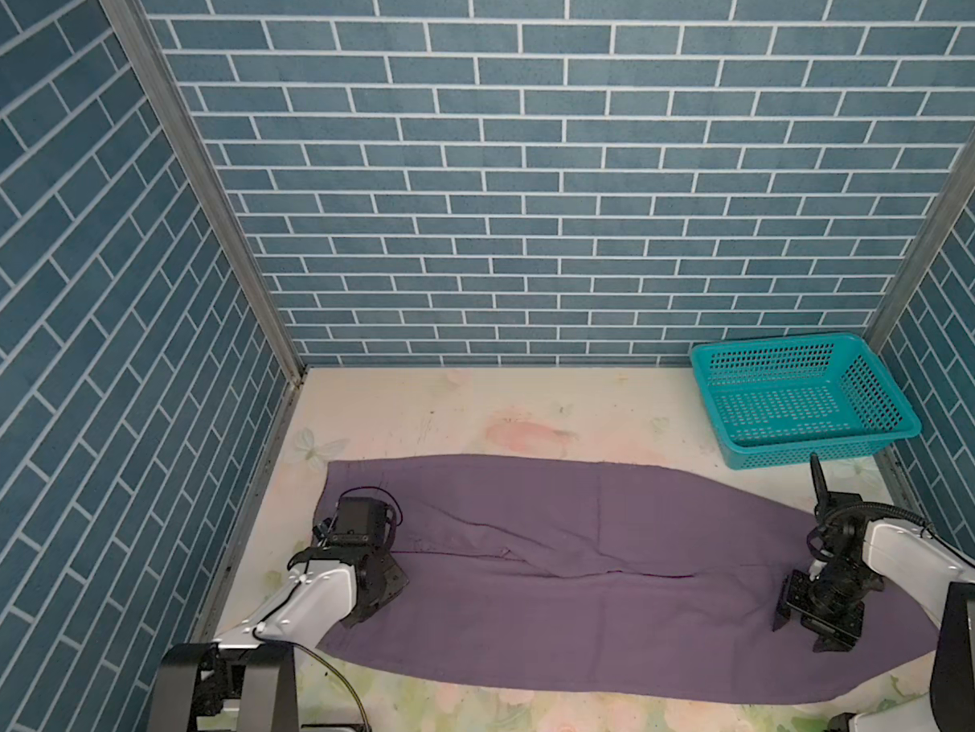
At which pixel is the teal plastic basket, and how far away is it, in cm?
(766, 400), 119.0 cm
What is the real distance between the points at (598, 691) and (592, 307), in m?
0.679
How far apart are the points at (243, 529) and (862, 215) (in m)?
1.197
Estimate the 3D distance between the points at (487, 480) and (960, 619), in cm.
73.4
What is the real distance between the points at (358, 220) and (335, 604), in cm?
67.5
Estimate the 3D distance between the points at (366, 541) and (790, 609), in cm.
56.6
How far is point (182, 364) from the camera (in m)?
0.895
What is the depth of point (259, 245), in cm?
104.8
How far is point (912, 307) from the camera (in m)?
1.104
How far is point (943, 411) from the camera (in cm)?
101.2
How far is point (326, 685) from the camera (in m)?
0.837
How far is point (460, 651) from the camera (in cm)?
84.9
